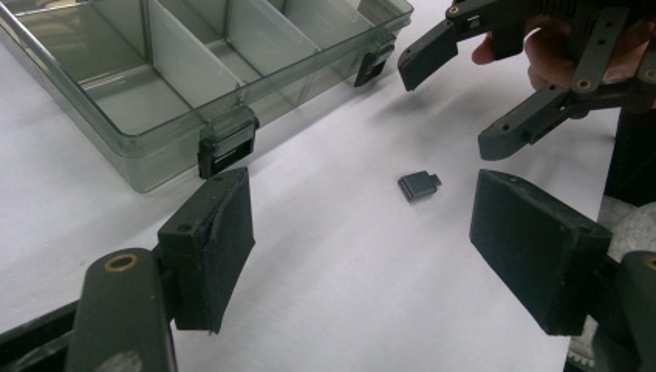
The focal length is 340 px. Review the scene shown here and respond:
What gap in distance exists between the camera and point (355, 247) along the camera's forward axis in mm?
163

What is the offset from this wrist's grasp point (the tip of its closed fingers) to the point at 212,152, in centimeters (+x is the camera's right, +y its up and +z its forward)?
(-5.6, 1.5, 2.1)

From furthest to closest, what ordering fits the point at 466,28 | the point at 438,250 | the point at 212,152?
the point at 466,28
the point at 438,250
the point at 212,152

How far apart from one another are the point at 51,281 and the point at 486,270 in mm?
196

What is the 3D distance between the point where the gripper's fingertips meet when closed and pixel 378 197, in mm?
74

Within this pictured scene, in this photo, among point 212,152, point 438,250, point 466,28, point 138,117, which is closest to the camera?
point 212,152

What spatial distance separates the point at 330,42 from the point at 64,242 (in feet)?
0.568

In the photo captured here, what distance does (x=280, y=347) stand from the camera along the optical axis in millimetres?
129

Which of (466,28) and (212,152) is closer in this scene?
(212,152)

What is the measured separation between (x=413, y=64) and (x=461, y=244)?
107 millimetres

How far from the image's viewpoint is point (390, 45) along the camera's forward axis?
0.681 feet

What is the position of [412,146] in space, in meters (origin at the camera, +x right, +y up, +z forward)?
(0.053, 0.025, 0.214)

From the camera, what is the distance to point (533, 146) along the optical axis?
0.874ft

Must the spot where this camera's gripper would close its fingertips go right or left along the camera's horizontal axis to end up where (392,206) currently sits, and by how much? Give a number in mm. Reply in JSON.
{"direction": "right", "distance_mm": 25}

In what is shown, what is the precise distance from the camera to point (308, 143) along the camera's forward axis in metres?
0.185

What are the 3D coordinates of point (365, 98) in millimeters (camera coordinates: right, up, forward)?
(25, 58, 221)

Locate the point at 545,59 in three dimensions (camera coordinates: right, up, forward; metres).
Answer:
(0.135, 0.078, 0.207)

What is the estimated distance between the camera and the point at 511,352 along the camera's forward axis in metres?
0.164

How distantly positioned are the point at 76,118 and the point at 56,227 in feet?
0.145

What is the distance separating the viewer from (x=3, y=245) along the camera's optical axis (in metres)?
0.115

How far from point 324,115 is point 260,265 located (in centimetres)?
9.9

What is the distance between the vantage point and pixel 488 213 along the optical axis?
0.261 feet

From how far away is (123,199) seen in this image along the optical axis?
13.6 centimetres

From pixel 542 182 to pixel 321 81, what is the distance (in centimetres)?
18.3

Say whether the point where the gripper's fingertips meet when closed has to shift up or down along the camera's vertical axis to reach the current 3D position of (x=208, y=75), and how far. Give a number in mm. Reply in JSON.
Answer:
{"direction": "up", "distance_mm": 49}

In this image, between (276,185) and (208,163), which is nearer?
(208,163)

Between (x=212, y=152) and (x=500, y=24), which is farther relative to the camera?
(x=500, y=24)
